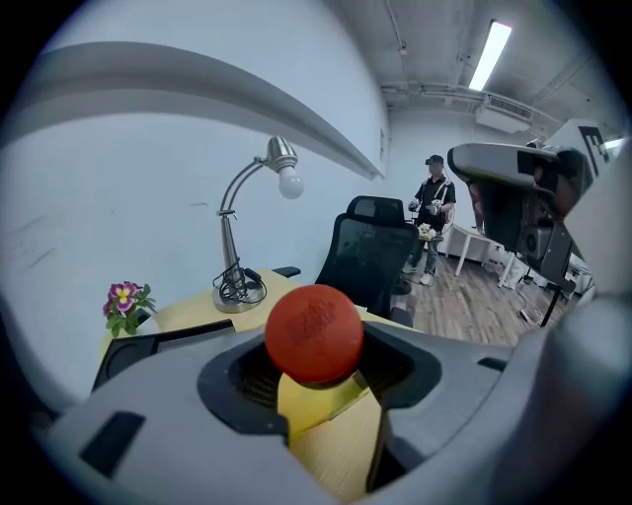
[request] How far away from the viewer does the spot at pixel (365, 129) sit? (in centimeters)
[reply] 142.9 cm.
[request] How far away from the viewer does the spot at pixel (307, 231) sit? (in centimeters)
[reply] 120.3 cm.
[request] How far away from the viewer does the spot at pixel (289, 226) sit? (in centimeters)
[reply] 100.3 cm.
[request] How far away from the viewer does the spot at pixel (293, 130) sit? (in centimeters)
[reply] 79.1 cm.
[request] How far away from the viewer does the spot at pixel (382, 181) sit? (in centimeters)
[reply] 299.3 cm.
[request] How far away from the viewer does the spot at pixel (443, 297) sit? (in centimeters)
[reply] 141.6 cm.
